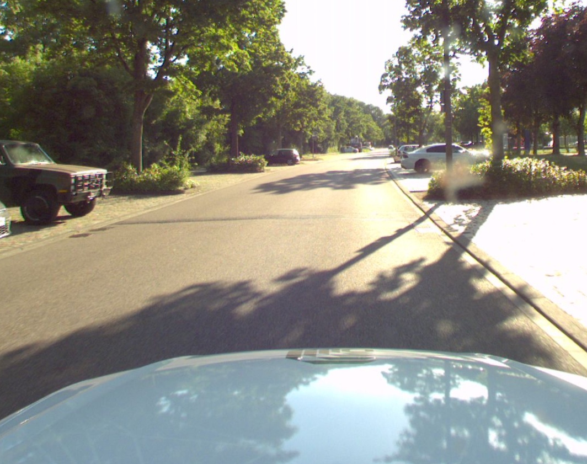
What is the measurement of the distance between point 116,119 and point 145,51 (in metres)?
7.30

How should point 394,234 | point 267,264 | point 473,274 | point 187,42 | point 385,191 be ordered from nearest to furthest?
point 473,274, point 267,264, point 394,234, point 385,191, point 187,42

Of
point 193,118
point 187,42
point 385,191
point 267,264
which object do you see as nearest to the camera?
point 267,264

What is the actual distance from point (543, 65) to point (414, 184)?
71.6 feet

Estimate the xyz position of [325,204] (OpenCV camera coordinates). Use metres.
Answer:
(0.91, -0.79, 14.85)

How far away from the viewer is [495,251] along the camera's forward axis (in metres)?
7.65

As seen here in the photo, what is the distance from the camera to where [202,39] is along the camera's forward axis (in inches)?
1008

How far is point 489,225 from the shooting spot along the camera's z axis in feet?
32.0

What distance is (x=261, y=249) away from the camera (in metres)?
8.50

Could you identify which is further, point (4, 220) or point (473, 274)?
point (4, 220)

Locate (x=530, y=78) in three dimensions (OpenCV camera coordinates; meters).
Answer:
(19.08, -12.15, 40.68)

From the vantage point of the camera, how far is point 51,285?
6843mm

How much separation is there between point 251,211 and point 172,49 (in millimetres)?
9999

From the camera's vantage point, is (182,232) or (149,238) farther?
(182,232)

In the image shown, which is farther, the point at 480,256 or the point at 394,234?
the point at 394,234

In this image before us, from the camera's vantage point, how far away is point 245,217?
12.5 m

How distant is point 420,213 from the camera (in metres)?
12.6

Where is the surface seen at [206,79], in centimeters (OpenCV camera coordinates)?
(-545, -955, 3310)

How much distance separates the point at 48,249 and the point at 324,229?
4.85 m

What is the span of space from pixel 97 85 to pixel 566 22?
3150 cm

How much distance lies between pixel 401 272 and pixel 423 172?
2130 cm

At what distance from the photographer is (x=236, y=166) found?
3590cm

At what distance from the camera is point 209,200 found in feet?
57.8
